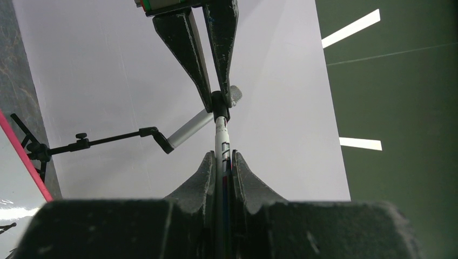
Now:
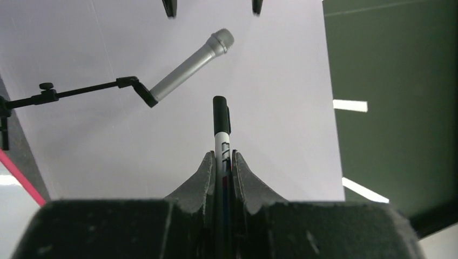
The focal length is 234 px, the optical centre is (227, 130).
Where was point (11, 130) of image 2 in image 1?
[47, 173]
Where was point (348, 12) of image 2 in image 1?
[349, 61]
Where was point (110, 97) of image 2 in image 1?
[133, 144]
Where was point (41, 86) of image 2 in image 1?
[77, 135]
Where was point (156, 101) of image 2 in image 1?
[172, 148]
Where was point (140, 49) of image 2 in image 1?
[160, 100]
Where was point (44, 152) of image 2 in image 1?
[70, 192]
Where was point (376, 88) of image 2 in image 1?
[384, 129]
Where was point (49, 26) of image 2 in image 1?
[87, 83]
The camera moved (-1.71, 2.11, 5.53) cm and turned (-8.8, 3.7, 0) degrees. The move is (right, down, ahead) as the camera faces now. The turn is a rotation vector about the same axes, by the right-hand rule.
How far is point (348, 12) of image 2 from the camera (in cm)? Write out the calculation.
Match in image 1: (349, 61)
Lens distortion: small
Corrected for the turn = (349, 61) rotated by (8.8, -3.7, 0) degrees = (337, 23)
Shift in x = 337 − 348 = -11 px
Pixels from centre = 337 − 227 = 110 px
Depth = (focal length × move right − pixels from centre × move ahead) / shift = (234 × (-1.71) − 110 × 5.53) / (-11) = (-400.14 − 608.3) / (-11) = -1008.44 / (-11) = 91.7 cm
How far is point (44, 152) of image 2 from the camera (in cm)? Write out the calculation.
Match in image 1: (70, 192)
Lens distortion: small
Corrected for the turn = (70, 192) rotated by (8.8, -3.7, 0) degrees = (52, 157)
Shift in x = 52 − 44 = 8 px, too small to triangulate
Depth ≈ 61.5 cm
